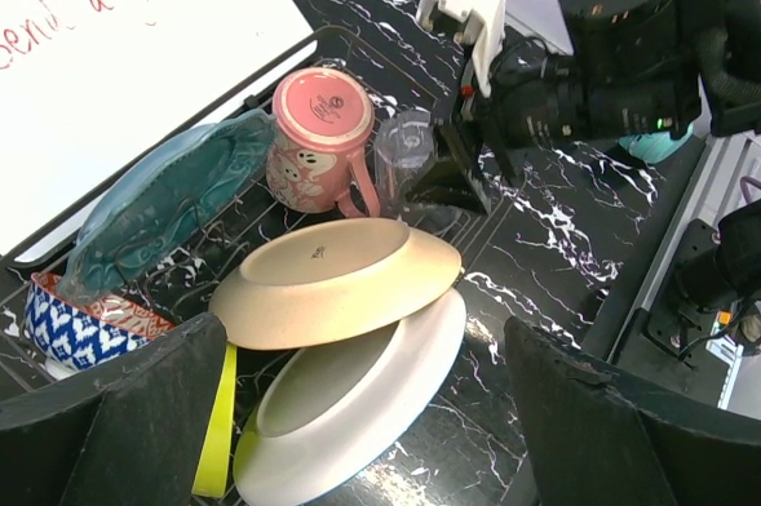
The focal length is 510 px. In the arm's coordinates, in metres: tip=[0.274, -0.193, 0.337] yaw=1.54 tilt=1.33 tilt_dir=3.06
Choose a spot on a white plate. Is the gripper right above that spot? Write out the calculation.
White plate: at (343, 399)
Going straight down, the gripper lands at: (308, 420)
Offset right in the picture: about 0.019 m
Offset up in the picture: about 0.011 m
Picture right, in the arm's axes = (cos(yaw), sin(yaw)) = (cos(1.54), sin(1.54)) = (0.031, 1.000)
Picture up, in the arm's axes = (-sin(yaw), cos(yaw)) = (-1.000, 0.031)
Move = offset right * picture right + offset up * picture up = 0.019 * (0.031, 1.000) + 0.011 * (-1.000, 0.031) = (-0.010, 0.019) m
Target = tip + move = (0.274, -0.193) + (-0.010, 0.019) = (0.264, -0.174) m
Length of the move = sqrt((-0.010)^2 + 0.019^2) = 0.021 m
Lined up (within 0.02 m)? 0.021 >= 0.02, so no
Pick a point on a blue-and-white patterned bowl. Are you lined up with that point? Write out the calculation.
Blue-and-white patterned bowl: at (84, 336)
Going straight down, the gripper lands at: (308, 420)
Offset right in the picture: about -0.145 m
Offset up in the picture: about 0.052 m
Picture right, in the arm's axes = (cos(yaw), sin(yaw)) = (cos(1.54), sin(1.54)) = (0.031, 1.000)
Picture up, in the arm's axes = (-sin(yaw), cos(yaw)) = (-1.000, 0.031)
Move = offset right * picture right + offset up * picture up = -0.145 * (0.031, 1.000) + 0.052 * (-1.000, 0.031) = (-0.056, -0.143) m
Target = tip + move = (0.274, -0.193) + (-0.056, -0.143) = (0.218, -0.336) m
Length of the move = sqrt((-0.056)^2 + (-0.143)^2) = 0.154 m
Lined up (within 0.02 m)? 0.154 >= 0.02, so no
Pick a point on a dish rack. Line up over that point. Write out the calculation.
Dish rack: at (177, 289)
Going straight down, the gripper lands at: (308, 420)
Offset right in the picture: about -0.115 m
Offset up in the picture: about 0.136 m
Picture right, in the arm's axes = (cos(yaw), sin(yaw)) = (cos(1.54), sin(1.54)) = (0.031, 1.000)
Picture up, in the arm's axes = (-sin(yaw), cos(yaw)) = (-1.000, 0.031)
Move = offset right * picture right + offset up * picture up = -0.115 * (0.031, 1.000) + 0.136 * (-1.000, 0.031) = (-0.140, -0.111) m
Target = tip + move = (0.274, -0.193) + (-0.140, -0.111) = (0.134, -0.304) m
Length of the move = sqrt((-0.140)^2 + (-0.111)^2) = 0.179 m
Lined up to begin with (within 0.02 m)? 0.179 >= 0.02, so no
